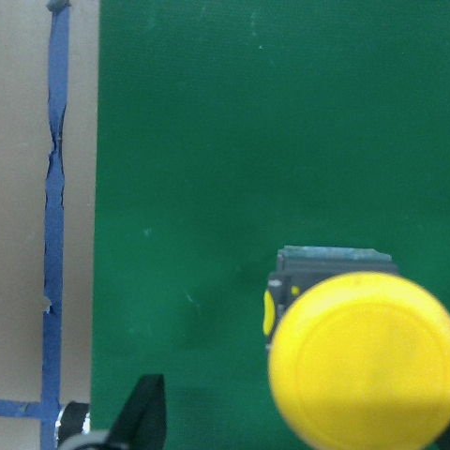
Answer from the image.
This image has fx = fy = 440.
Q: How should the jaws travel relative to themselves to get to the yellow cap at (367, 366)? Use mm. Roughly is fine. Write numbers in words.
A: Fourteen millimetres right / thirty millimetres up / fifty-two millimetres back
